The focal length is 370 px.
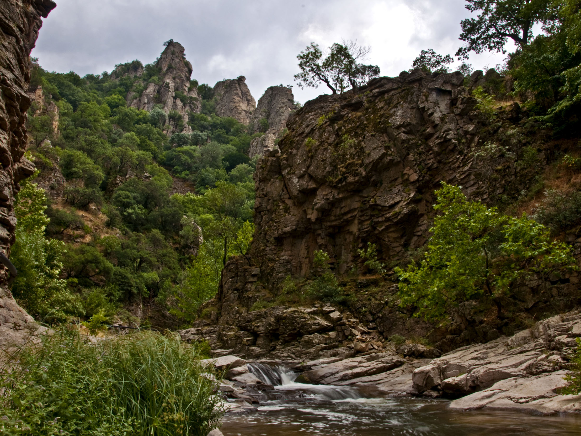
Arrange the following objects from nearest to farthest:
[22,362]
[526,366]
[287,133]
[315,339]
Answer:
[22,362]
[526,366]
[315,339]
[287,133]

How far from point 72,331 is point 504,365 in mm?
11196

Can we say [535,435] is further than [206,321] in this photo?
No

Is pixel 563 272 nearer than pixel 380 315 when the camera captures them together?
Yes

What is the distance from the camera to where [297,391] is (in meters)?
14.2

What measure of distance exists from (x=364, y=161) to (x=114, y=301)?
3324 centimetres

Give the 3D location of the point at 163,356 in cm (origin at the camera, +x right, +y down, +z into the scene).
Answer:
(-212, 231, 619)

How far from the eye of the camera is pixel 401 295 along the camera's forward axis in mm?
17657

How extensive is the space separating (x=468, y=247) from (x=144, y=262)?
160ft

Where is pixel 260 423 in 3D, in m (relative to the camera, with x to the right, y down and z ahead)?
(-0.75, 5.19, 9.43)

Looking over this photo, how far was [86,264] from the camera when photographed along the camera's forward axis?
4230 centimetres

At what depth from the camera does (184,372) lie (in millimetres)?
6153

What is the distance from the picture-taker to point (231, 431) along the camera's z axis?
8310 millimetres

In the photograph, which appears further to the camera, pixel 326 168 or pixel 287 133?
pixel 287 133

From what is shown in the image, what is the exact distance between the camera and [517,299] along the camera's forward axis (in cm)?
1527

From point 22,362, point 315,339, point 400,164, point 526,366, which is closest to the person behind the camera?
point 22,362

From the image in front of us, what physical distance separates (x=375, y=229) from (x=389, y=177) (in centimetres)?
383

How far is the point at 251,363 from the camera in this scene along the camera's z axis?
60.1 feet

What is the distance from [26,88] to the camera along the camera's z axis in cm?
1394

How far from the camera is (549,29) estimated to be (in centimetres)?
2510

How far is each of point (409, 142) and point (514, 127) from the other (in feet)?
20.6

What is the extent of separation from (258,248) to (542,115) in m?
21.9

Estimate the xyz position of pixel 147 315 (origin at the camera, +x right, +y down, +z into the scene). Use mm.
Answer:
(-18286, 12415, 47405)
